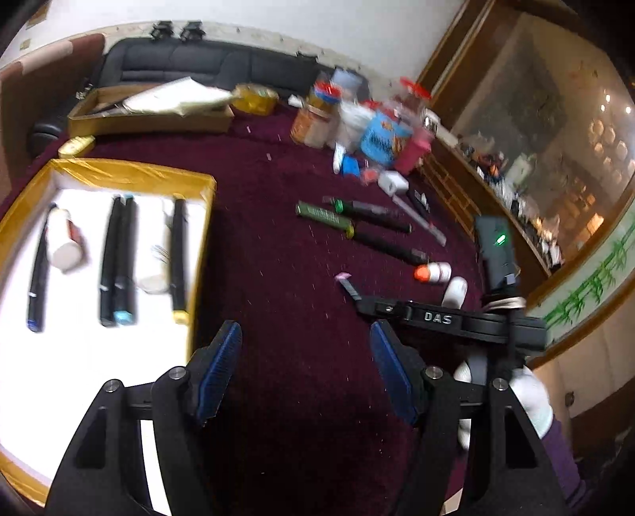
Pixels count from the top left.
(1) Depth reading at the point at (139,389)? [centimetres]
Solution: 6.5
(2) Checking: how far is the gold-rimmed tray at (201,254) from my camera right now? [centimetres]
Solution: 17.5
(3) Verify: the point at (386,88) has smaller depth from the camera than the point at (247,77).
Solution: no
(4) please estimate depth for the point at (237,426)
[centimetres]
Solution: 14.1
